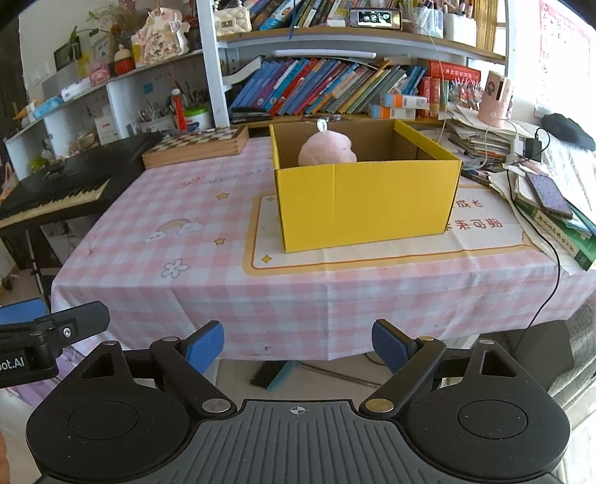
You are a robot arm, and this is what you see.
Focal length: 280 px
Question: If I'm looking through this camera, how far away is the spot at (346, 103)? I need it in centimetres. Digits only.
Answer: 76

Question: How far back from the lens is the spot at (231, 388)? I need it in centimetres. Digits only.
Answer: 96

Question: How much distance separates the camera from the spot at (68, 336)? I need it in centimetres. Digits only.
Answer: 10

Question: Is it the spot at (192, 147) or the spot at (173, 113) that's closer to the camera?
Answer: spot at (192, 147)

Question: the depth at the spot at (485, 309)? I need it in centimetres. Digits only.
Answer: 35

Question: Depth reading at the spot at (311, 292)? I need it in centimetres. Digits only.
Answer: 32

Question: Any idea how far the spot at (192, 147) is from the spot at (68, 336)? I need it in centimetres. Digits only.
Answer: 63

